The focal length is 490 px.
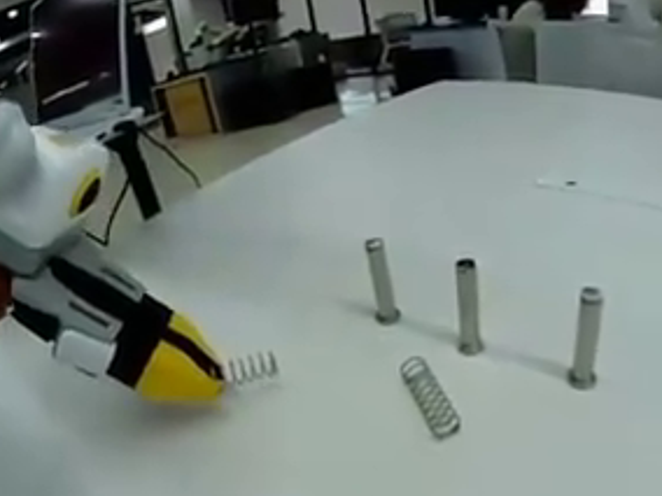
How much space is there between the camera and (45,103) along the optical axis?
695 mm

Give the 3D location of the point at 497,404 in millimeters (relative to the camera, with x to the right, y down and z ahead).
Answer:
(88, 81, 240)

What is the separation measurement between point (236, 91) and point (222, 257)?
487.1 centimetres

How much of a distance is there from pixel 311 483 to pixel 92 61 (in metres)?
0.588

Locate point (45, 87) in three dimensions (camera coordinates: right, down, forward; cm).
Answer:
(-46.3, -28.6, 68.4)

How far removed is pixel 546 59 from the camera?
1.098 m

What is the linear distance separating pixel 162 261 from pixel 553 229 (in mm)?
390

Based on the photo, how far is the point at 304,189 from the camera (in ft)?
1.983

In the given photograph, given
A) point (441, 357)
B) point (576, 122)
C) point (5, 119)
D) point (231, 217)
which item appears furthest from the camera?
point (576, 122)

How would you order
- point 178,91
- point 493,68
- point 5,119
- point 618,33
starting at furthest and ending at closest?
point 178,91 → point 493,68 → point 618,33 → point 5,119

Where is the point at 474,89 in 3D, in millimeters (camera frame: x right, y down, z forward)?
(306, -367, 1040)

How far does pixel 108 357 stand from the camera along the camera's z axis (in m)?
0.234

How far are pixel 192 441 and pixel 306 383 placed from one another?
0.255ft

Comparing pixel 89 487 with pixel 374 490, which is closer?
pixel 374 490

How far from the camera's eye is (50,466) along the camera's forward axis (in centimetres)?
27.0

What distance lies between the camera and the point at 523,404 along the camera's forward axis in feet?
0.774

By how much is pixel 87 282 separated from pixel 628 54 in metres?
1.244

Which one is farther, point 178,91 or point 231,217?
point 178,91

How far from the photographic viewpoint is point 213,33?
17.432ft

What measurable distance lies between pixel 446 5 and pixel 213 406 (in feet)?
18.430

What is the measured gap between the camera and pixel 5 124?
194mm

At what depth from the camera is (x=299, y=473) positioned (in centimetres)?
22.8

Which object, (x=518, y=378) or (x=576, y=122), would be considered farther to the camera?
(x=576, y=122)
